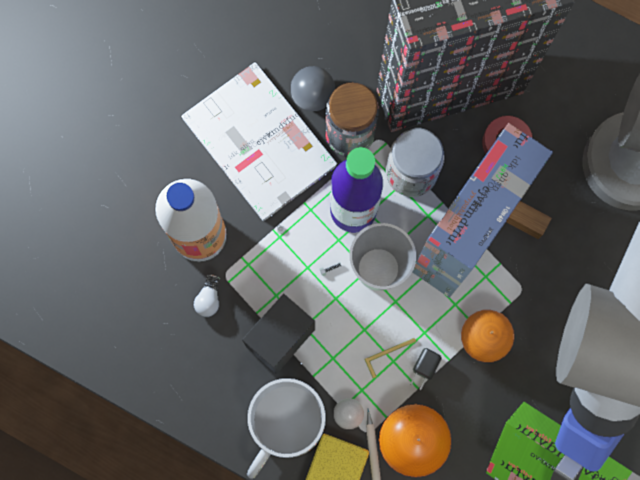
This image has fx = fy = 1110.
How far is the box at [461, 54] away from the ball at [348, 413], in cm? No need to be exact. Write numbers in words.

Forty-four centimetres

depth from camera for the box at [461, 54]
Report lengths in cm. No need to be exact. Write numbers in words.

One hundred twenty-two centimetres

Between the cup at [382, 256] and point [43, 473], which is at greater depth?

Point [43, 473]

